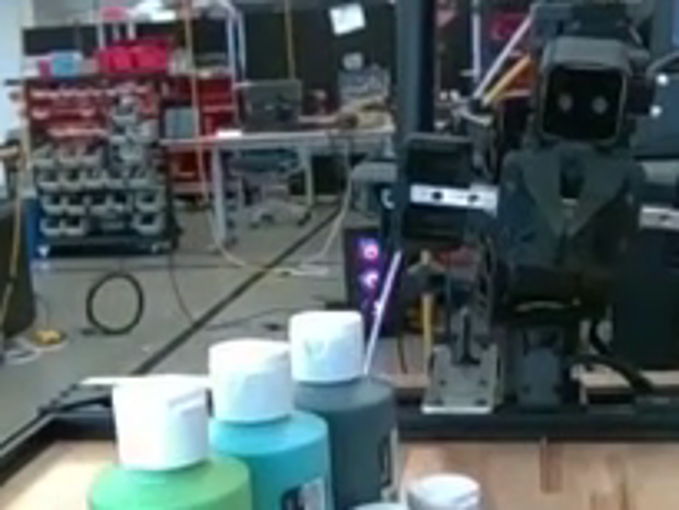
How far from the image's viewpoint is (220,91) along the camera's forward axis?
4.451 m

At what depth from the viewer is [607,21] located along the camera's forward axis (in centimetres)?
57.2

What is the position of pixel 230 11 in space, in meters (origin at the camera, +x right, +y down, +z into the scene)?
(-0.440, -0.954, 4.430)

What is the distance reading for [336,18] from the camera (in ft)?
14.470

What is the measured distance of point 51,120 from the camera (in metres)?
4.373

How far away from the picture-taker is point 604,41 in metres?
0.561

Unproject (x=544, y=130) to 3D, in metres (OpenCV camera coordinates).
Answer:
(0.104, -0.061, 0.562)

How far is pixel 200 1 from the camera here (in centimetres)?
447.9

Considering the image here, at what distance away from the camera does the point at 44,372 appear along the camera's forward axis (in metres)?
3.208

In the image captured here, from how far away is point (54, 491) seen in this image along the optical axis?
1.833ft

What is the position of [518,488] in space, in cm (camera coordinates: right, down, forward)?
(8.9, 11.7, 53.1)

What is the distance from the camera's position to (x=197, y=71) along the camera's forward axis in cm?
442.8
